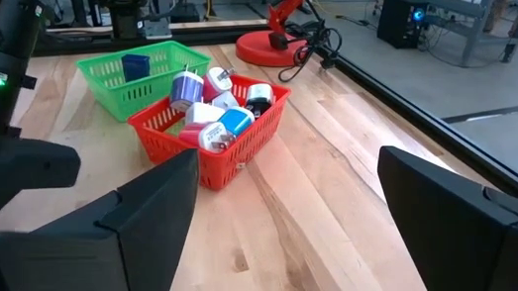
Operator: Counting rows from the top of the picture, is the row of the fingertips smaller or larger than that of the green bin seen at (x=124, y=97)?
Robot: larger
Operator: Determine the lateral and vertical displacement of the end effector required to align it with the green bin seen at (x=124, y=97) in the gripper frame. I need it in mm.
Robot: left: 185 mm; down: 64 mm
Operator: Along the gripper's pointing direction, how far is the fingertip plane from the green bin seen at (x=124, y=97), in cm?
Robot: approx. 27.4 cm
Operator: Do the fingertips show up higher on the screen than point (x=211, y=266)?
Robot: yes
